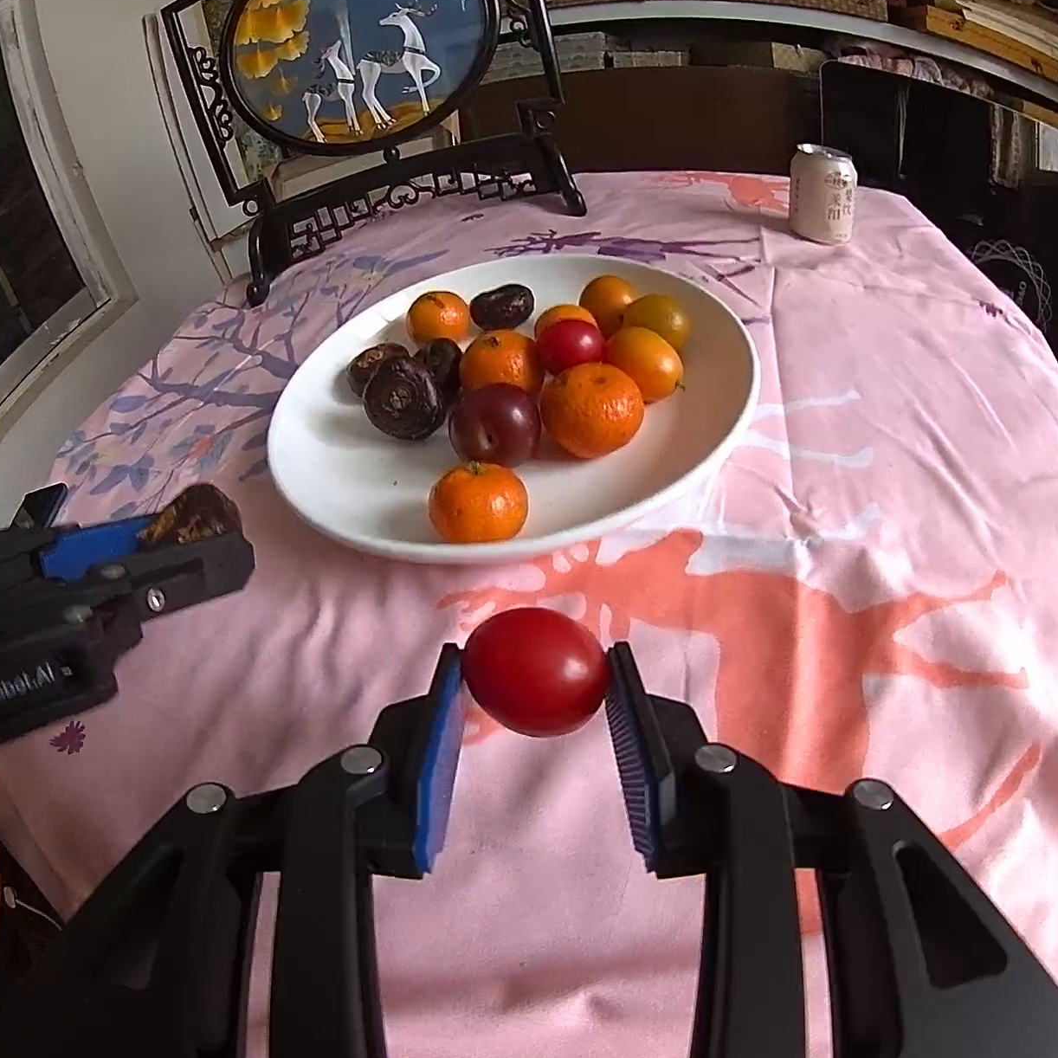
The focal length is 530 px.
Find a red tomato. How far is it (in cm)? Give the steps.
Position in the image: (535, 670)
Edge pixels: (469, 638), (601, 704)
Size in pixels = sqrt((601 - 469)**2 + (704 - 638)**2) = 148 px
Physical size ~ 3.2 cm
Depth = focal length * physical size / size in pixels = 530 * 3.2 / 148 = 11.5 cm
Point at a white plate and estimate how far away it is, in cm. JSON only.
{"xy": [322, 478], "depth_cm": 24.8}
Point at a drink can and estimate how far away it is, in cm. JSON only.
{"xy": [826, 195], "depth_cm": 35.6}
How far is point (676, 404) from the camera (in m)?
0.253
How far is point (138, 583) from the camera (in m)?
0.105
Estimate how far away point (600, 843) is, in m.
0.143
